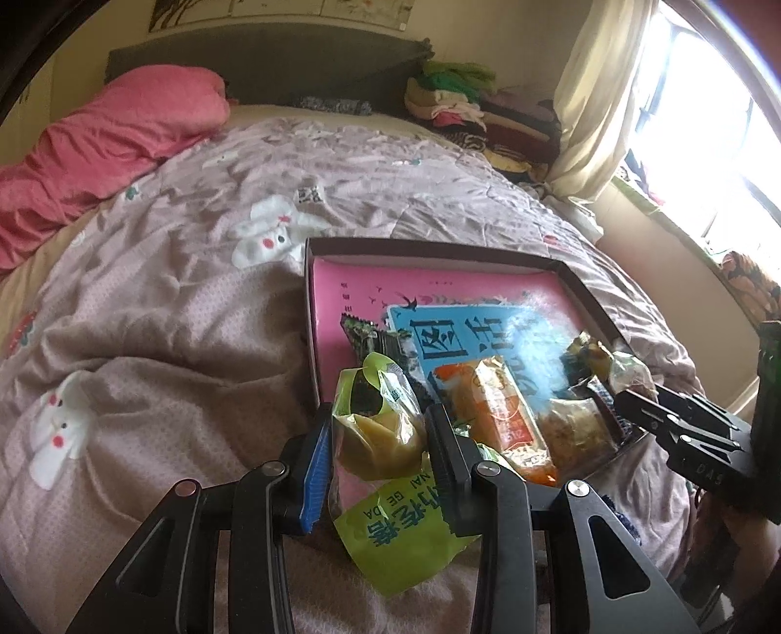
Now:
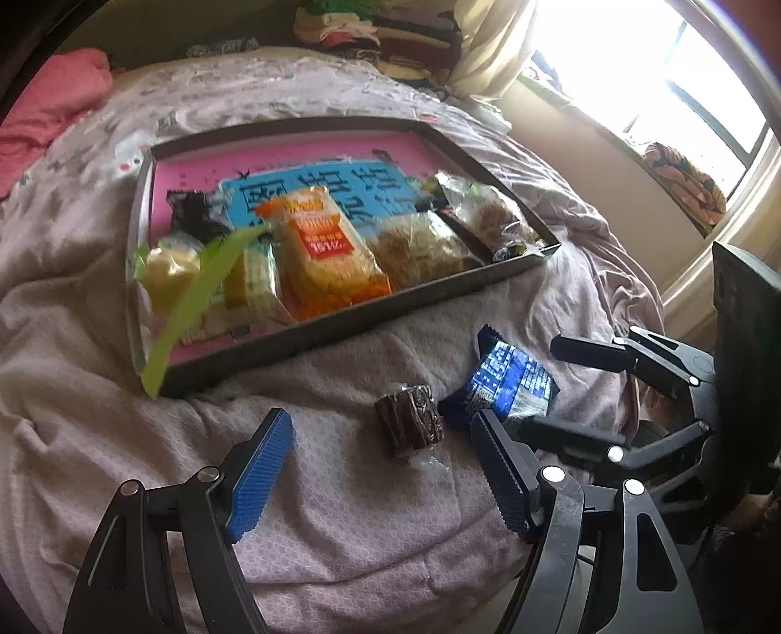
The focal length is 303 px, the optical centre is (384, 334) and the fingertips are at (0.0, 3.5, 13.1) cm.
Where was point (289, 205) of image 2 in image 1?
[477, 380]
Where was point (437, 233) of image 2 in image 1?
[593, 421]
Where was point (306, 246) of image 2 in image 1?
[498, 435]
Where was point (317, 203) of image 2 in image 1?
[498, 378]
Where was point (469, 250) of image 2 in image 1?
[608, 430]
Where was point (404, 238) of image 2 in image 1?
[571, 426]
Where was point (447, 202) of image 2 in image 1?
[591, 371]
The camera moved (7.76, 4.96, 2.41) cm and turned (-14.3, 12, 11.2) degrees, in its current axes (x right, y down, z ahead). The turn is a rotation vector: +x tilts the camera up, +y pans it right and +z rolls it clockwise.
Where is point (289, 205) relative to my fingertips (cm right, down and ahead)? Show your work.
In image 1: (477, 380)
Lens distortion: too large to triangulate
Depth ~ 15.9 cm
Right of the camera ~ -5.6 cm
Down from the camera ~ -7.5 cm
Offset = (right, down, depth) - fingertips = (-5.6, -7.5, 15.9) - (0.0, 3.5, 13.1) = (-5.6, -11.0, 2.8) cm
Is that point where the fingertips would close? no
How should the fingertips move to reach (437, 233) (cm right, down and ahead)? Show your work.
In image 1: (593, 421)
Lens distortion: too large to triangulate
Depth ~ 17.3 cm
Right of the camera ~ 3.2 cm
Down from the camera ~ -6.1 cm
Offset = (right, down, depth) - fingertips = (3.2, -6.1, 17.3) - (0.0, 3.5, 13.1) = (3.2, -9.6, 4.2) cm
Is that point where the fingertips would close? no
